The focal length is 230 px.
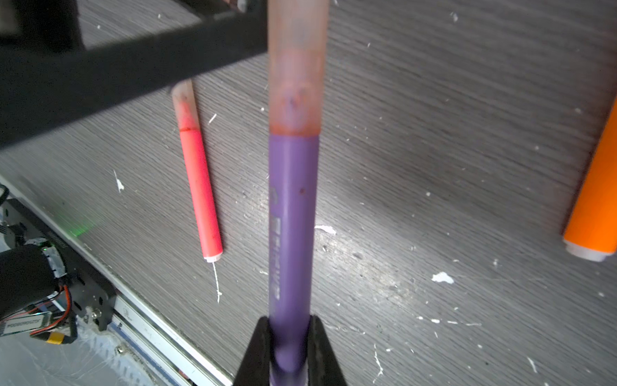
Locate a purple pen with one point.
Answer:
[291,219]

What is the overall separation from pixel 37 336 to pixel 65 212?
12.7 centimetres

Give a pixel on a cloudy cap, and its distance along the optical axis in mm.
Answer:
(184, 103), 161 mm

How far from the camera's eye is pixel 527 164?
0.12m

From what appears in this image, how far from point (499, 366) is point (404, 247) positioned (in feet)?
0.28

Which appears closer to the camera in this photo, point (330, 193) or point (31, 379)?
point (330, 193)

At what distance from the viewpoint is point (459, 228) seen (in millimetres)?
139

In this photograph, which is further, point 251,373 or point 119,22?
point 119,22

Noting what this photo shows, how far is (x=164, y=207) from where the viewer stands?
0.661 ft

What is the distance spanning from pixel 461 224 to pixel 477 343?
7.1 cm

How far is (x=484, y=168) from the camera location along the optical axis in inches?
5.14

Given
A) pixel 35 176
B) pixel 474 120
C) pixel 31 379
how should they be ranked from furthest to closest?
pixel 31 379, pixel 35 176, pixel 474 120

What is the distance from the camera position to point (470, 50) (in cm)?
12.2

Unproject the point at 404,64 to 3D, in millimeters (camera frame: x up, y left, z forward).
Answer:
(65, -51, 131)

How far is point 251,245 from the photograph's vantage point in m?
0.18

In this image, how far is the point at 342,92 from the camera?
0.14 m

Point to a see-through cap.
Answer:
[297, 57]

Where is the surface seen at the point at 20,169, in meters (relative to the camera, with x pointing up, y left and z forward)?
(0.028, 0.358, 0.259)

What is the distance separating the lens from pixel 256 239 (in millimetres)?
179

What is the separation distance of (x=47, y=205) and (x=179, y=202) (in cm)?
21.5
